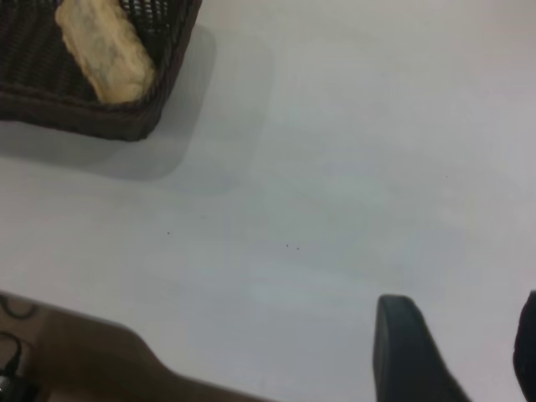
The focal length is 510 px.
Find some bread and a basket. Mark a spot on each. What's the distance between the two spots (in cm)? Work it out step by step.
Bread: at (104, 49), depth ≈ 46.1 cm
Basket: at (84, 116), depth ≈ 39.9 cm
Gap in the image plane ≈ 7.1 cm
Depth gap = 46.1 − 39.9 = 6.2 cm
Distance = √(gap in the image plane² + depth gap²) = √(7.1² + 6.2²) = 9.4 cm
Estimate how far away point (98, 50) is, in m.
0.463
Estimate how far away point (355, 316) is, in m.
0.426
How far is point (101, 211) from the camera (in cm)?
45.5
